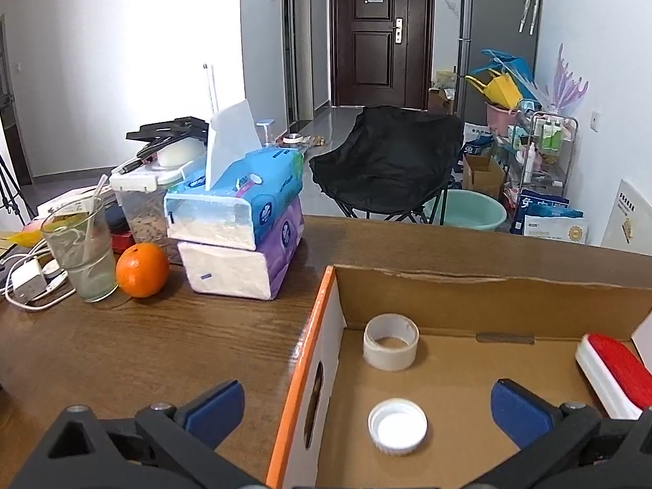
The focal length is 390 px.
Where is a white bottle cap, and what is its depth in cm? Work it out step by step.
Pixel: (398, 427)
Edges: (368, 426), (428, 426)
Size in the image = 428 - 368 = 60 px
True size ~ 4.2 cm
Distance from the camera = focal length * true size / size in the image = 390 * 4.2 / 60 = 27.3 cm
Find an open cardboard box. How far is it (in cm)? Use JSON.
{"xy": [475, 299], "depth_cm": 32.6}
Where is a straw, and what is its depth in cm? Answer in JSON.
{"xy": [90, 221], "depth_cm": 34.5}
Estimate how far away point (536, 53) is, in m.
2.214
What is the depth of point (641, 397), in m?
0.218
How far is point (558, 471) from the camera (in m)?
0.069
